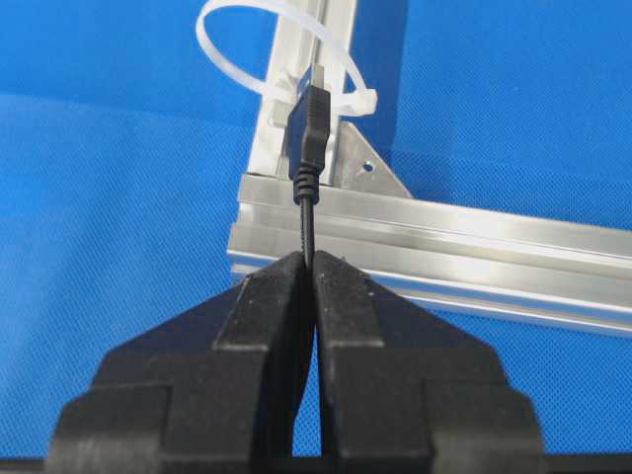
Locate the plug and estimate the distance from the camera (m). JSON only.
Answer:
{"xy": [311, 126], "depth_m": 0.166}

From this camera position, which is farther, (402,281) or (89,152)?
(89,152)

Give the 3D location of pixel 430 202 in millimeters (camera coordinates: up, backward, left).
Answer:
(15, -225, -41)

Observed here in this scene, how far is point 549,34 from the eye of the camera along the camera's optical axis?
11.39 inches

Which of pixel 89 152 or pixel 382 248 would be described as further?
pixel 89 152

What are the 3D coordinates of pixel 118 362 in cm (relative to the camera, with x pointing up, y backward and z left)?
(-1.4, -7.8, 2.4)

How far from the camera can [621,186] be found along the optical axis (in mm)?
261

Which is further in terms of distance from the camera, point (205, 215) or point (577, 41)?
point (577, 41)

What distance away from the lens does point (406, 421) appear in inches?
2.74

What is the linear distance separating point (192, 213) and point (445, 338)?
0.577 ft

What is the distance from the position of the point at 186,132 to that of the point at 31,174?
0.206ft

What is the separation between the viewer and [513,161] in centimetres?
26.4

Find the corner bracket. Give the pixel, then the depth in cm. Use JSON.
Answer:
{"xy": [363, 168], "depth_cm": 23.3}

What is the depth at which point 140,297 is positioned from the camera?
236mm

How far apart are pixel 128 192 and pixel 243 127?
53 millimetres

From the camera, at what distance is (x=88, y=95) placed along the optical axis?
10.62 inches

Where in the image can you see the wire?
(307,224)

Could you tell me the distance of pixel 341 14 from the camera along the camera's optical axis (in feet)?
0.83

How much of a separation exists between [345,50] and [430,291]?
0.09 m

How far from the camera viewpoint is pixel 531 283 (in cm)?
21.5
